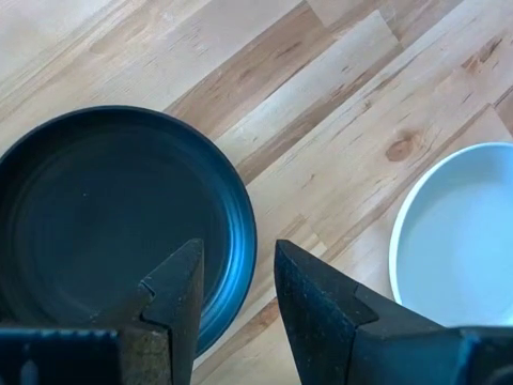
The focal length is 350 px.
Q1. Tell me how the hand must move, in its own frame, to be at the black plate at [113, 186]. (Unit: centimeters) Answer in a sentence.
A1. In the end effector's own frame, reaching the black plate at [113, 186] takes a move of 8.5 centimeters left, 2.7 centimeters down and 15.1 centimeters forward.

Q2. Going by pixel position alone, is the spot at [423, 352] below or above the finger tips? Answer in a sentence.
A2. The spot at [423, 352] appears below the finger tips in the image.

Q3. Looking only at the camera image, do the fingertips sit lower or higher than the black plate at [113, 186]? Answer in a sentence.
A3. In the camera image, the fingertips appear lower than the black plate at [113, 186].

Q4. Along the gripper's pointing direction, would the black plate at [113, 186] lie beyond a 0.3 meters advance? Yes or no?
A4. No.

